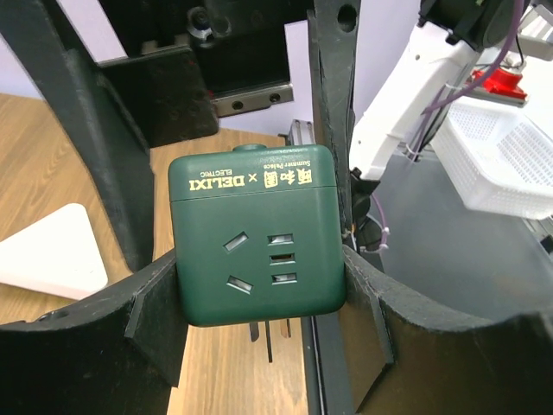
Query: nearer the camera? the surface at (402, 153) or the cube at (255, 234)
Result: cube at (255, 234)
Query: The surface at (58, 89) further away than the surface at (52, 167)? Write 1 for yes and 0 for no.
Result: 0
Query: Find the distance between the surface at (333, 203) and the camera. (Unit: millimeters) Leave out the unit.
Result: 113
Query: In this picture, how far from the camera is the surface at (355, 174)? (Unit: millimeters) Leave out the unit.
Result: 458
